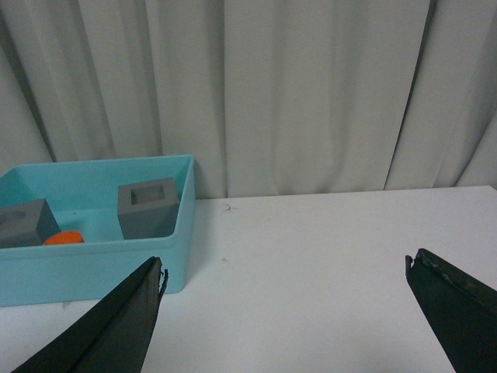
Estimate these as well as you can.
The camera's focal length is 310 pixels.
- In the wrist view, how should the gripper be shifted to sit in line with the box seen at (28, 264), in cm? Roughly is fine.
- Left 27 centimetres, then down 19 centimetres
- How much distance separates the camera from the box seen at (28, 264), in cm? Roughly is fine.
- 36 centimetres
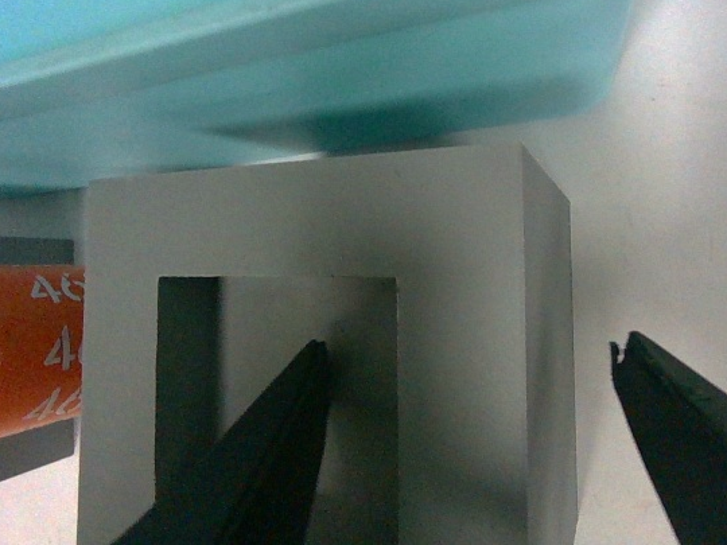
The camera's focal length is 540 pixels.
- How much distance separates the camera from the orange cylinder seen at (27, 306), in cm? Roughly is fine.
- 14 centimetres
